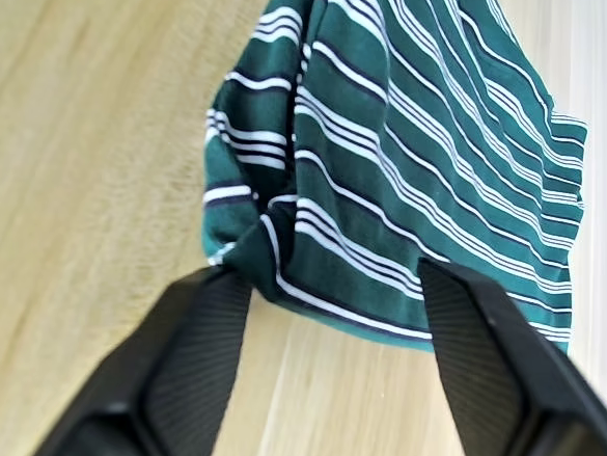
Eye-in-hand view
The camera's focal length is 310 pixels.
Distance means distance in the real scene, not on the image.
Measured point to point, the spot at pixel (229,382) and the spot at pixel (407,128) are 0.14 metres apart.
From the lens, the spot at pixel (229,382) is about 0.08 metres away.
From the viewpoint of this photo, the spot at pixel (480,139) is 0.22 metres away.
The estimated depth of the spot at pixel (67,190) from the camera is 0.09 metres.
